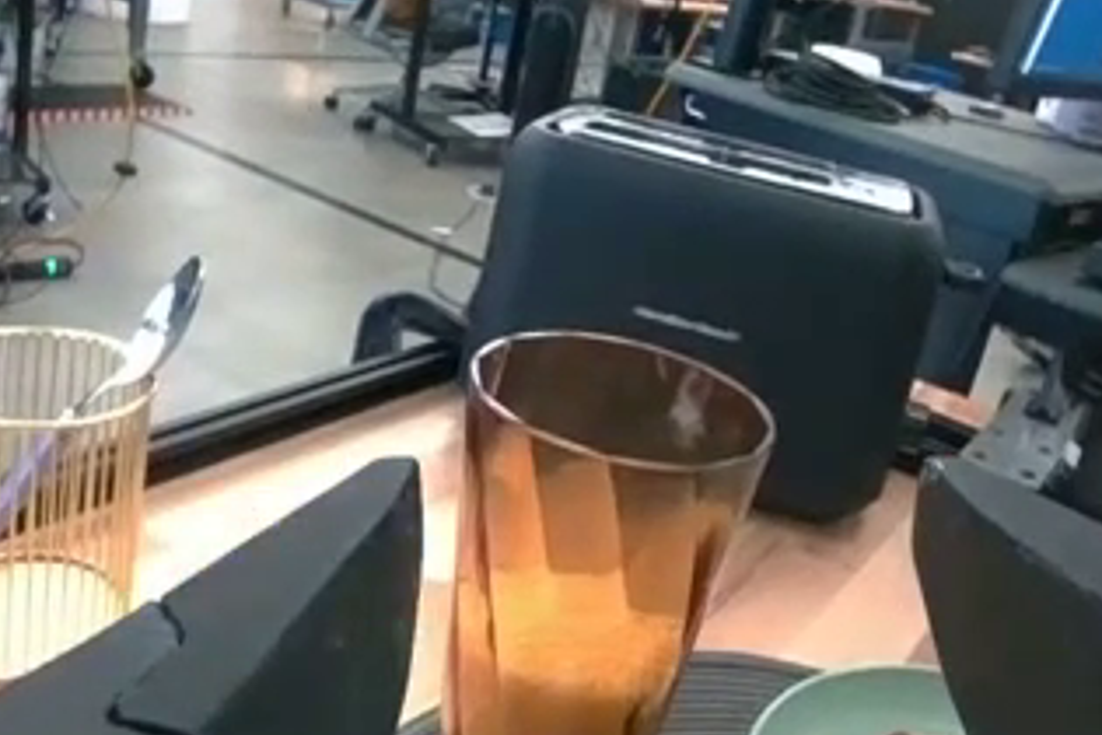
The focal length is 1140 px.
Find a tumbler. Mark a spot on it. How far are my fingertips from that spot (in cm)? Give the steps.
Where the fingertips would meet: pixel (674, 507), depth ≈ 11.0 cm
Tumbler: pixel (655, 470), depth ≈ 29.2 cm
Ahead = object depth − fingertip depth = 29.2 − 11.0 = 18.2 cm
Right of the fingertips ≈ 1.2 cm
Down from the fingertips ≈ 2.2 cm
Distance = √(ahead² + right² + down²) = √(18.2² + 1.2² + 2.2²) = 18.4 cm
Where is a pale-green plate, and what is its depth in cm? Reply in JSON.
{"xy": [851, 705], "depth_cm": 43.4}
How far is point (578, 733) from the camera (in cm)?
33.0
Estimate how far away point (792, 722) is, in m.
0.415
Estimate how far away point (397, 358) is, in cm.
67.4
